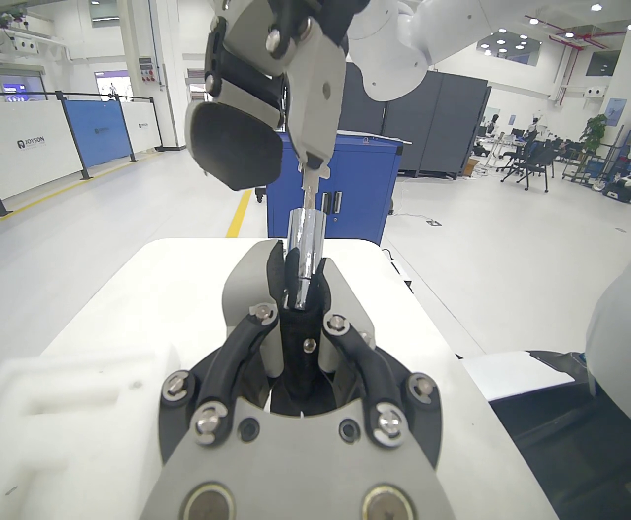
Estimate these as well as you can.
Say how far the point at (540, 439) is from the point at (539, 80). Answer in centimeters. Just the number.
823.1

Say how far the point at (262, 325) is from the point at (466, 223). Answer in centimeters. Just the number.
302.8

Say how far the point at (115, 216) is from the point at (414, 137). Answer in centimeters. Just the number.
429.0

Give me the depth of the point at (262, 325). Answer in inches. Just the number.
3.4

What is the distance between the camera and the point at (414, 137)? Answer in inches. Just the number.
148.5

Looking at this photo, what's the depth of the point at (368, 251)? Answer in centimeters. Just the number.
60.1

